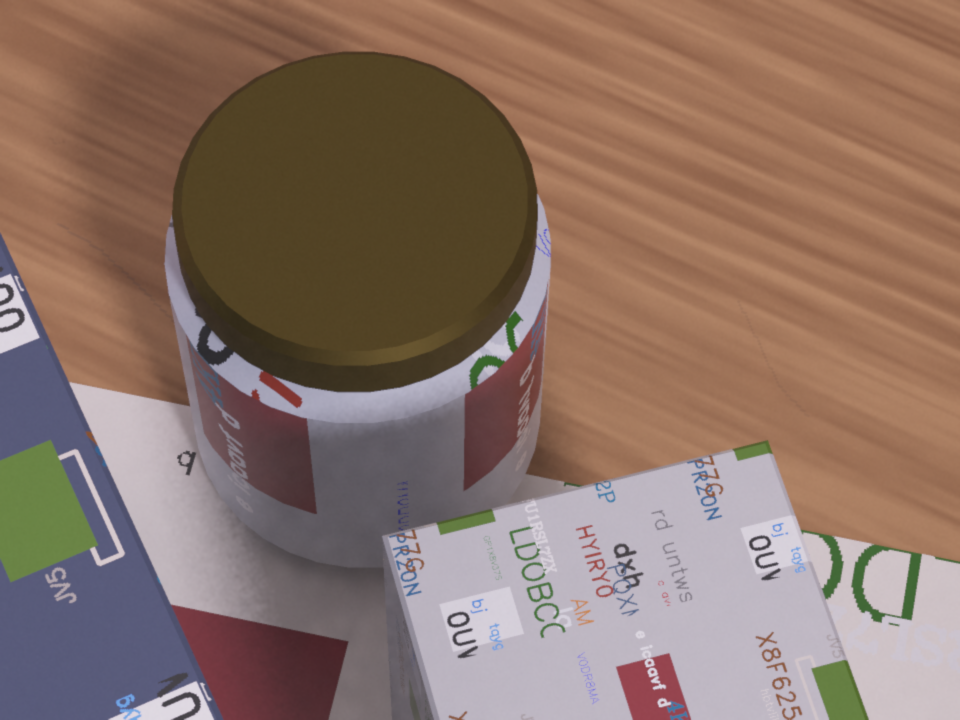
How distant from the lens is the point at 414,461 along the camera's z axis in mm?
531

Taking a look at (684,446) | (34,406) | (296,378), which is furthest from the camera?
(684,446)

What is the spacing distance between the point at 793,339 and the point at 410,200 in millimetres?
131

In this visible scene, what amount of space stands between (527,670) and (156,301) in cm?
21.5

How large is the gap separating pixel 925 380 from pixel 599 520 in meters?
0.19

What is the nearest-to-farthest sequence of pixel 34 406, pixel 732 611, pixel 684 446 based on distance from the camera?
pixel 34 406 < pixel 732 611 < pixel 684 446

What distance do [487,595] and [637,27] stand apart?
25.2 centimetres

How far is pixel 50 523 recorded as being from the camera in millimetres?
337

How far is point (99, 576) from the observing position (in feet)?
1.09

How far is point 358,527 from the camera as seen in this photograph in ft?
1.82

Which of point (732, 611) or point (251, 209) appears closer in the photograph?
point (732, 611)

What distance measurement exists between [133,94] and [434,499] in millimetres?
146

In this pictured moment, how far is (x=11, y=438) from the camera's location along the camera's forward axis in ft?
1.12

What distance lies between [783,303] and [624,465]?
56 mm

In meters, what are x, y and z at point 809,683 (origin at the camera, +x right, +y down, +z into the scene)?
(0.052, 0.051, 0.422)

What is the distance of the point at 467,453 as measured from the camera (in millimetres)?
540

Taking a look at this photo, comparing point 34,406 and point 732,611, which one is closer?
point 34,406

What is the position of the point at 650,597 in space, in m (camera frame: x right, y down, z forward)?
(0.027, 0.038, 0.429)

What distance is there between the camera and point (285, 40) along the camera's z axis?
0.65 m

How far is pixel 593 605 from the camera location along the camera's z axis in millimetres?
428

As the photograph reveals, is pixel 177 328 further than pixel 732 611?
Yes

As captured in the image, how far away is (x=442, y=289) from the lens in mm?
503

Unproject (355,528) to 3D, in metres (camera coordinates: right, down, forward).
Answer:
(-0.026, 0.035, 0.556)
